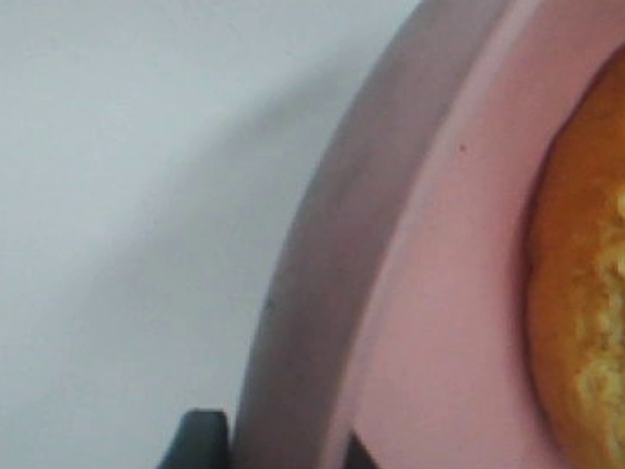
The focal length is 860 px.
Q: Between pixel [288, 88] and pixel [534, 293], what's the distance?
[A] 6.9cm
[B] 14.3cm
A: [B] 14.3cm
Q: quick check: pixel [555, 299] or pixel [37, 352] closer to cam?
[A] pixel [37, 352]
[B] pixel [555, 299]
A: [B] pixel [555, 299]
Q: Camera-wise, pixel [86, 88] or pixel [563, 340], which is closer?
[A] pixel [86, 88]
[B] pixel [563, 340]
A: [B] pixel [563, 340]
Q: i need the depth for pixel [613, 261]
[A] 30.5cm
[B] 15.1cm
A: [B] 15.1cm
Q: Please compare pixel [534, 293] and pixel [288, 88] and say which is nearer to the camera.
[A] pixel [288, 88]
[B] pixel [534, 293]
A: [B] pixel [534, 293]
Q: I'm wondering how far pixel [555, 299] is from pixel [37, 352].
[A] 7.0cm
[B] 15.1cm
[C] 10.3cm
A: [B] 15.1cm
